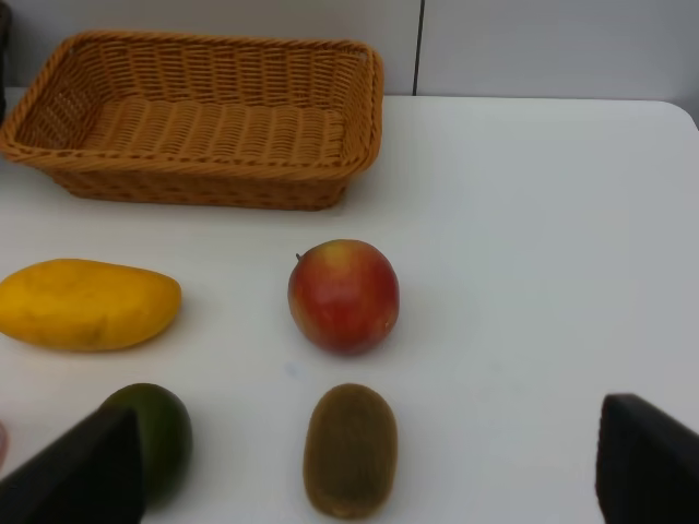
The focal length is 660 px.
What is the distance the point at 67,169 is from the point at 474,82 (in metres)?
0.400

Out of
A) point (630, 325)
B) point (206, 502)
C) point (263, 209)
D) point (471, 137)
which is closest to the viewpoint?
point (206, 502)

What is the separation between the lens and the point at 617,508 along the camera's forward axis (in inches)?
4.18

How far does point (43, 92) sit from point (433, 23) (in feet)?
1.171

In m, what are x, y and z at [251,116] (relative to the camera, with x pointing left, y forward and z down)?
(0.096, 0.654, -0.150)

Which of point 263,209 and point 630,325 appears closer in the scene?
point 630,325

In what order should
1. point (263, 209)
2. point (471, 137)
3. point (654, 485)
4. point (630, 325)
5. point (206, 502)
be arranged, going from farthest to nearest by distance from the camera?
point (471, 137) > point (263, 209) > point (630, 325) > point (206, 502) > point (654, 485)

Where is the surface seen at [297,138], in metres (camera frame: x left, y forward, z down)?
(0.049, 0.628, -0.123)

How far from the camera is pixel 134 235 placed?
541 mm

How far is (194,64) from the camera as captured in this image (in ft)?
2.087

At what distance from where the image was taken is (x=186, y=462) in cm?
38.3

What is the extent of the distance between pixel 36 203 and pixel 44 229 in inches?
1.45

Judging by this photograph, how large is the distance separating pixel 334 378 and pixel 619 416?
34.7 centimetres

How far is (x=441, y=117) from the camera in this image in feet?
2.180

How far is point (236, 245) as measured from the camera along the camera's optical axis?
0.534 metres

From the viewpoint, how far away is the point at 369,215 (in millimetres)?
560

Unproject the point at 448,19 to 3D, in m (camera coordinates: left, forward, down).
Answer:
(-0.093, 0.625, -0.234)

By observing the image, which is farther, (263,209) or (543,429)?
(263,209)

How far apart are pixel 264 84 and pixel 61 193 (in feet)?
0.705

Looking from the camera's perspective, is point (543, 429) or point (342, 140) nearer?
point (543, 429)

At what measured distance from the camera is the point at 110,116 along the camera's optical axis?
644 mm

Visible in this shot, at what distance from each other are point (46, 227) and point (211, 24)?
24.7cm

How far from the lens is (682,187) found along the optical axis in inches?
23.14
